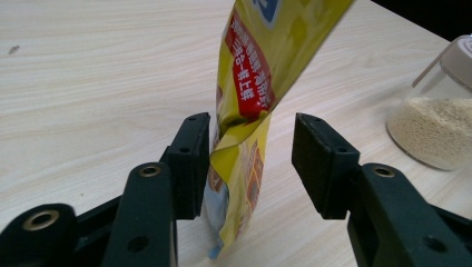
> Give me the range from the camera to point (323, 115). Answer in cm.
25.0 centimeters
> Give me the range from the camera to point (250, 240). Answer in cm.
15.2 centimeters
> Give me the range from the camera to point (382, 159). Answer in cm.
22.2 centimeters
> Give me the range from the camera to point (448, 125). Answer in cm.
20.0 centimeters
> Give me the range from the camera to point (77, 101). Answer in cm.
20.0 centimeters
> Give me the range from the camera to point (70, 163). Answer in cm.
16.3 centimeters
